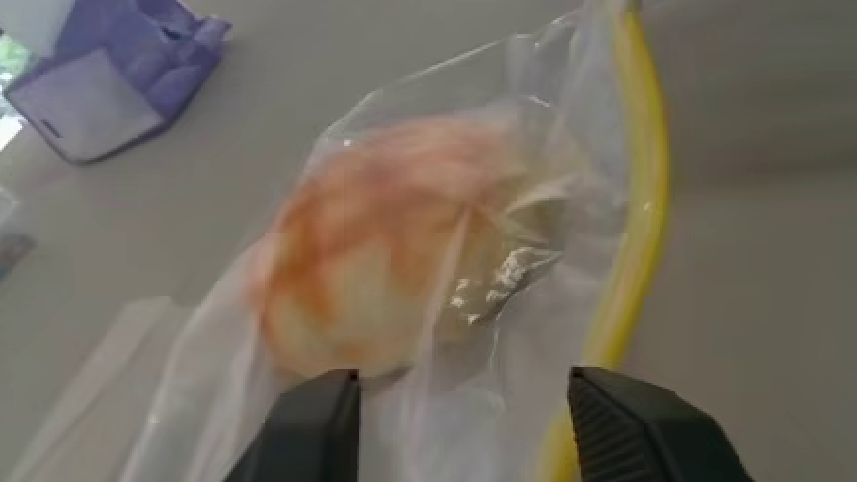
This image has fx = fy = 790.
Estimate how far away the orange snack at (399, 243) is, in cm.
22.6
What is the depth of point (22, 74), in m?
0.472
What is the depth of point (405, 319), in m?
0.205
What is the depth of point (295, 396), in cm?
8.9
